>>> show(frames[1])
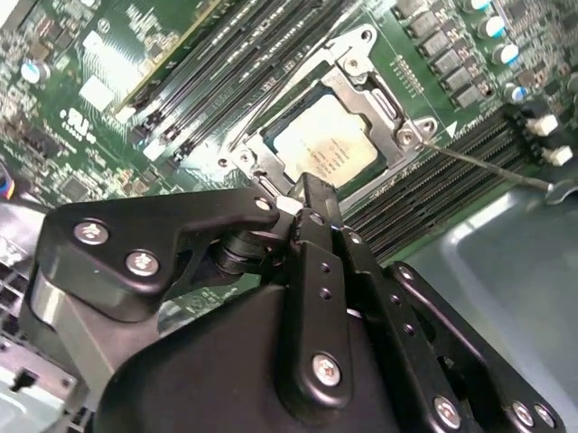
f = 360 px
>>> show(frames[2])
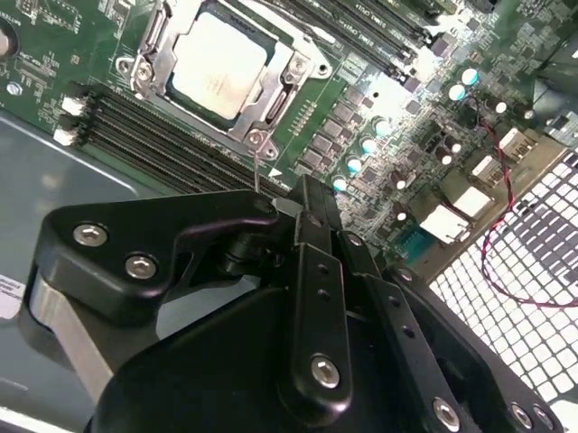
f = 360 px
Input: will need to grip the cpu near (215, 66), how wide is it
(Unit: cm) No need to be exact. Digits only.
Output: 4
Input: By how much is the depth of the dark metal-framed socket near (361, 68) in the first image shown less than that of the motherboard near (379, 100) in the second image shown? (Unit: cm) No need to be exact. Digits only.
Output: 3
